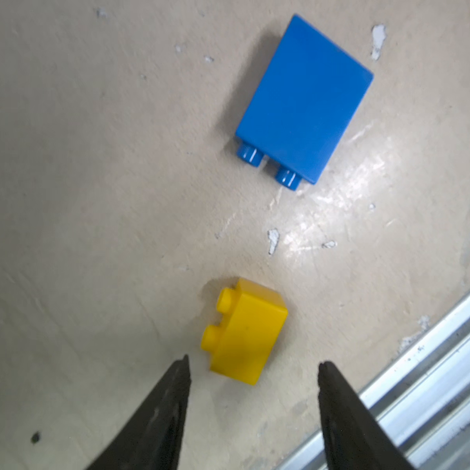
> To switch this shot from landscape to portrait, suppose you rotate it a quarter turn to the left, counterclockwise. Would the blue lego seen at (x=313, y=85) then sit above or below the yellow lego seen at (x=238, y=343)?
above
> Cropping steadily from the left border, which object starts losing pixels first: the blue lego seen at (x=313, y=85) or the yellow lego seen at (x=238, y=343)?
the yellow lego
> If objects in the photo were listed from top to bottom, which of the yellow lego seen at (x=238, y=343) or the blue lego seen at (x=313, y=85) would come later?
the yellow lego
